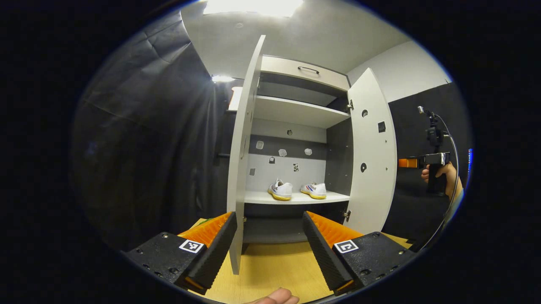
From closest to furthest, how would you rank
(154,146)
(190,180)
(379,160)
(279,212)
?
(379,160) → (154,146) → (279,212) → (190,180)

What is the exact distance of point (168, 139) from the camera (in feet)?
1.929

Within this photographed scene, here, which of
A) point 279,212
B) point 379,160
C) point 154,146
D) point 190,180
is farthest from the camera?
point 190,180

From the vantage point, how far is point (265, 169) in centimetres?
71.8

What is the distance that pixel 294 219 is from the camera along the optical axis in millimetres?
618

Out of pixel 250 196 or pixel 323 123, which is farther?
pixel 323 123

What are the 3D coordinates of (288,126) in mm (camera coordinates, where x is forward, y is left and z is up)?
(758, -106, 170)

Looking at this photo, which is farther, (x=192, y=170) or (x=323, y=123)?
(x=192, y=170)

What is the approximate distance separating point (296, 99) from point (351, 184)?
0.621 meters

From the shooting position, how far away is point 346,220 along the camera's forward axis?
444 millimetres

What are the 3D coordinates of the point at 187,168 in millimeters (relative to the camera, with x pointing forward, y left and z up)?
(821, 588, -123)

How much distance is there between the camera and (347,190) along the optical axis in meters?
0.515

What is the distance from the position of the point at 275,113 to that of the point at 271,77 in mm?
212

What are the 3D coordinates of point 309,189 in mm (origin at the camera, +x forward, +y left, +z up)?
(549, -169, -180)

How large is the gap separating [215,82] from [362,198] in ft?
4.733

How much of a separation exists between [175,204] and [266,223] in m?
0.598

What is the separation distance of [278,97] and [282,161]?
0.437m

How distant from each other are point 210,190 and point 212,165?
0.758ft

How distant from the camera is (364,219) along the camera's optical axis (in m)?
0.351

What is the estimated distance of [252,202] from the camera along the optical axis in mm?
413

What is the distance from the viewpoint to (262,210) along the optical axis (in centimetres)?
65.1

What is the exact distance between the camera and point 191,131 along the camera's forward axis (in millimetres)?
855

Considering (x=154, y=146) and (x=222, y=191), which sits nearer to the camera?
(x=154, y=146)
